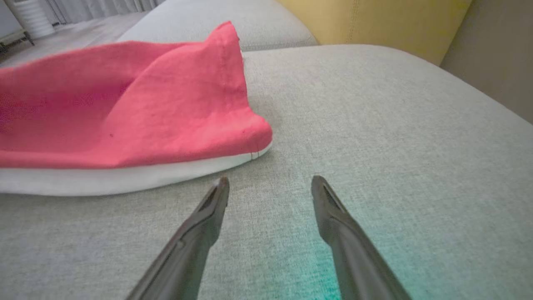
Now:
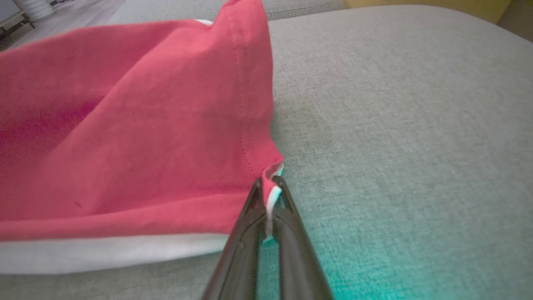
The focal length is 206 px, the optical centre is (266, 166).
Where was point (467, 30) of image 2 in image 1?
[396, 62]
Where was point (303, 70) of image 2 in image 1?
[269, 82]
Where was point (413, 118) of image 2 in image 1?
[338, 112]
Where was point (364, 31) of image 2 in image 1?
[318, 60]
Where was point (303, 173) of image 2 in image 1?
hidden
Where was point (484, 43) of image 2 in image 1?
[406, 71]
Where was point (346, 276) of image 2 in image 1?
[277, 193]
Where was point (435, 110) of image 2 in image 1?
[354, 108]
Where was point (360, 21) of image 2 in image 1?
[318, 54]
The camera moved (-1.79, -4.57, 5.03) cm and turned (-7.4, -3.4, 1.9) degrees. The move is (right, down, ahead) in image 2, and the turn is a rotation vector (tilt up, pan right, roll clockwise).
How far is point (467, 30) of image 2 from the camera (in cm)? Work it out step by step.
In image 1: (396, 62)
Lens distortion: too large to triangulate
Depth ≈ 20.6 cm
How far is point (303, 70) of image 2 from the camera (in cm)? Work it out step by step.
In image 1: (269, 82)
Lens distortion: small
Corrected for the turn = (269, 82) rotated by (7.4, 3.4, -1.9) degrees = (278, 49)
Parallax in x = 278 - 303 = -25 px
Pixels from centre = 278 - 266 = 12 px
Depth = (focal length × move right - pixels from centre × move ahead) / parallax = (206 × (-1.79) - 12 × 5.03) / (-25) = (-368.74 - 60.36) / (-25) = -429.1 / (-25) = 17.2 cm
